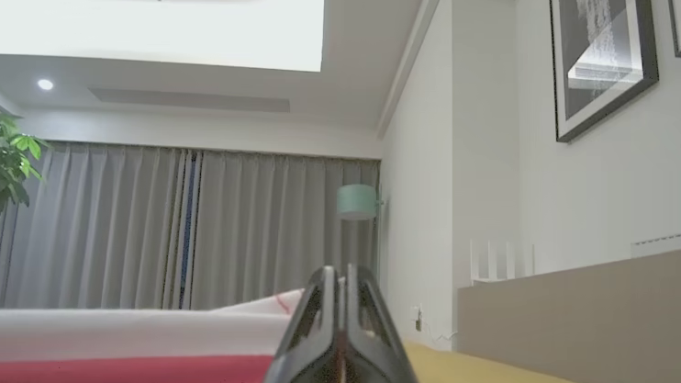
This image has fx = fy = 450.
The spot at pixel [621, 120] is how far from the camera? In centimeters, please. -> 124.1 centimeters
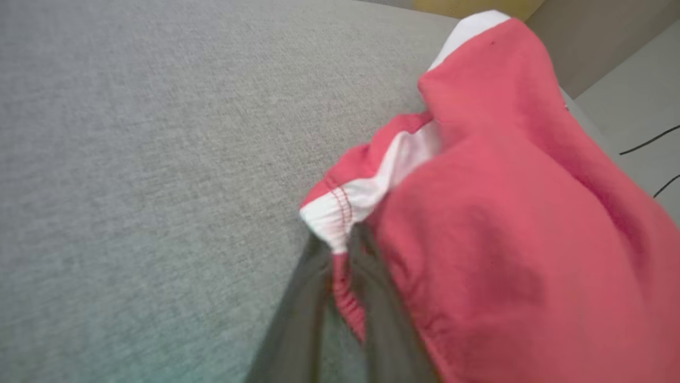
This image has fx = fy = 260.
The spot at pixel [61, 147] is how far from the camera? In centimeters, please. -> 8.7 centimeters
